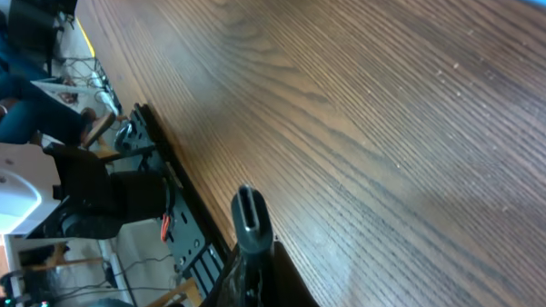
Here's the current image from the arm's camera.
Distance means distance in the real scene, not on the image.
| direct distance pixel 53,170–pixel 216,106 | 17.7 centimeters |
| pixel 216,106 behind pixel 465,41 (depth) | 15.6 centimeters |
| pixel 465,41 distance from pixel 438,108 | 4.8 centimeters |
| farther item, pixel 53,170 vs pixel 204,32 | pixel 204,32 |
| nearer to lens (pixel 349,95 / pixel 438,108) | pixel 438,108 |
